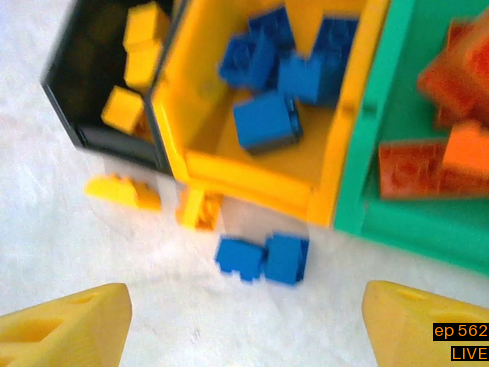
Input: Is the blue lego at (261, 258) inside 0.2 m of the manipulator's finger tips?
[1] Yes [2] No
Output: [1]
